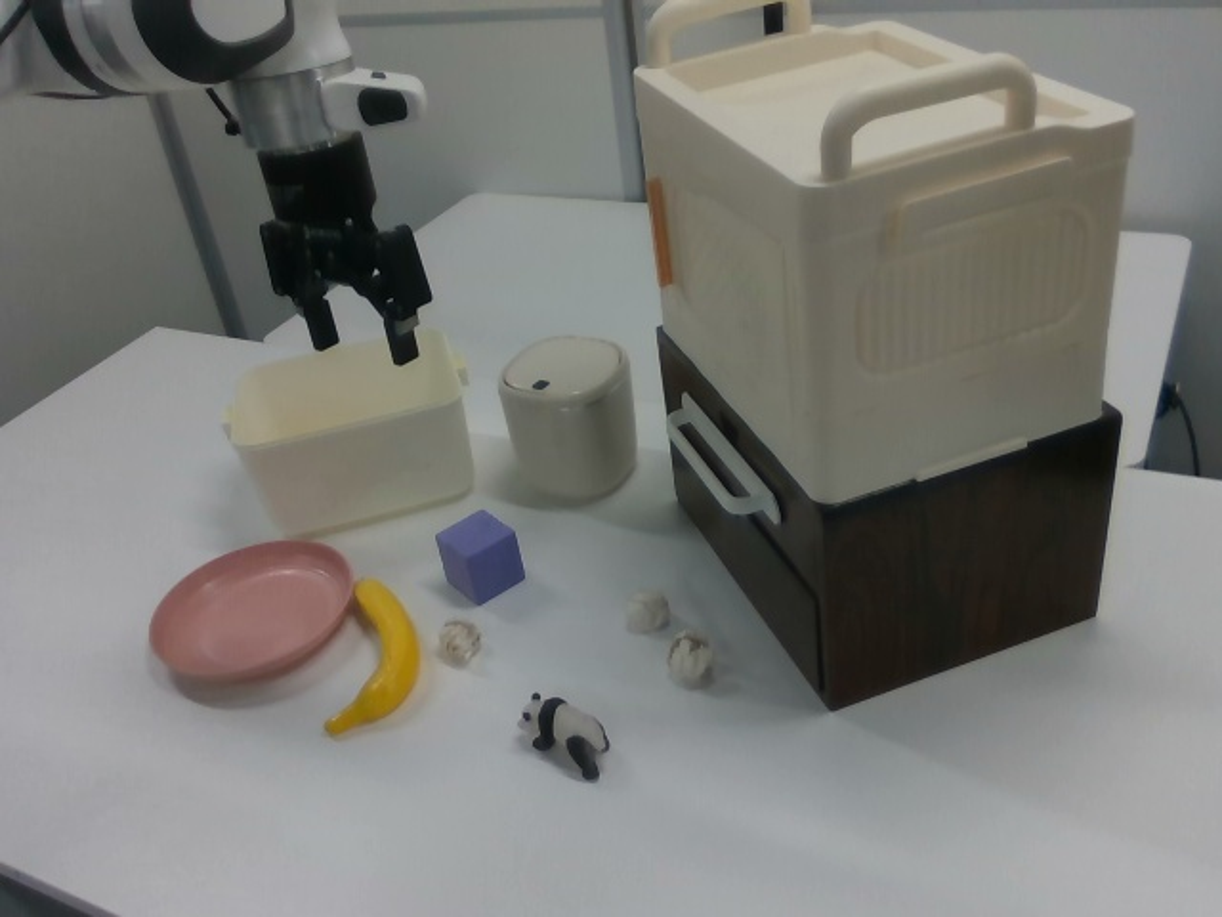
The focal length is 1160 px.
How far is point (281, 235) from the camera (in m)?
0.891
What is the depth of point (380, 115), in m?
0.798
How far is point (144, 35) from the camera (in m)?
0.673
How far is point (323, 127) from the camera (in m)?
0.789
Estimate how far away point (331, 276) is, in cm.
86.7
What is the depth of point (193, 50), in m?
0.687
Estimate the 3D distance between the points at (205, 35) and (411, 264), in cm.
20.8
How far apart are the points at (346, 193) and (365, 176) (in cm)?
2.3
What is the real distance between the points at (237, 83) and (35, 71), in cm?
12.2
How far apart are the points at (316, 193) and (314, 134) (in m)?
0.042
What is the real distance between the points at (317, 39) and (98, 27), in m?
0.141
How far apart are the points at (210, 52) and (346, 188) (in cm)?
14.5
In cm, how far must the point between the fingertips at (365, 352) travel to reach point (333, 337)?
4.4
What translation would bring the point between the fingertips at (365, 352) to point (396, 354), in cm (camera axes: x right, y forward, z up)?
3.1, -4.0, -0.5
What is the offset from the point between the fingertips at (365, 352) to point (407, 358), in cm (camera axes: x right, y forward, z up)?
4.0, -3.8, -0.8
